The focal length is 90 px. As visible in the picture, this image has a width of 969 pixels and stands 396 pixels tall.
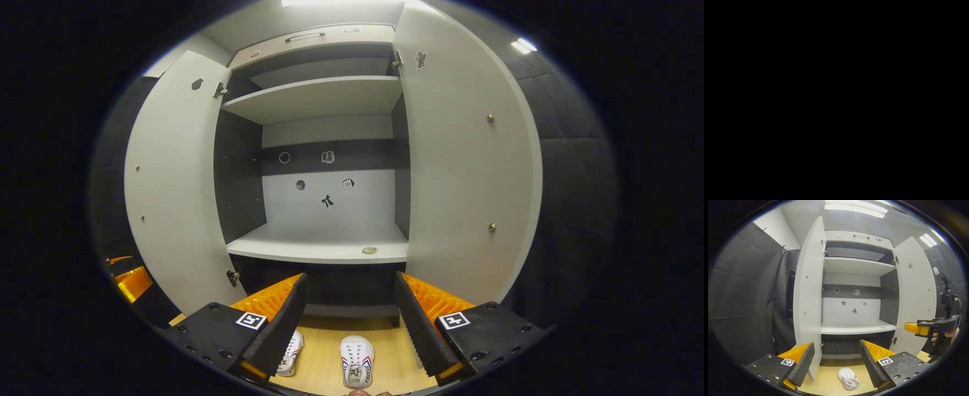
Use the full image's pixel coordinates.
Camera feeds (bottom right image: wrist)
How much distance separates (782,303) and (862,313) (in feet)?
2.370

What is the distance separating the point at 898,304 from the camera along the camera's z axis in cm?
45.1

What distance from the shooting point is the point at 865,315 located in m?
0.674

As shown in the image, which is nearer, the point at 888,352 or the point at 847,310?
the point at 888,352

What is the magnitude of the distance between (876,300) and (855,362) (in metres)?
0.580

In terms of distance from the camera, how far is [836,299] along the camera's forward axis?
2.159 ft

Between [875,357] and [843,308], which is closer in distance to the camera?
[875,357]

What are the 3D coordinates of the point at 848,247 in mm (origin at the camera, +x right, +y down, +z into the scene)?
(83, -425, 545)

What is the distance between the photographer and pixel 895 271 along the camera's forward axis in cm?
47.4

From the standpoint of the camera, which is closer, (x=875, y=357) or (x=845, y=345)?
(x=875, y=357)

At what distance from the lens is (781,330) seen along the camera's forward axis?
2.148 feet

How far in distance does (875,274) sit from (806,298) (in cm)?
64.4

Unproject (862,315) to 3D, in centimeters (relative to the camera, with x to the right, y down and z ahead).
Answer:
(19.4, 16.5, 67.1)

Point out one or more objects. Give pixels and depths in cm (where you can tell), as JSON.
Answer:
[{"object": "shoe", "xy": [848, 378]}, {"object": "handle", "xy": [860, 236], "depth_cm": 46.8}]

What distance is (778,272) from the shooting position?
0.719 meters

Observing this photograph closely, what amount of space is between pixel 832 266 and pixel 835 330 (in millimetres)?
453

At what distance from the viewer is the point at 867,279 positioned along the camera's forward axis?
0.690m

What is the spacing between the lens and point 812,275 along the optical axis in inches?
9.78
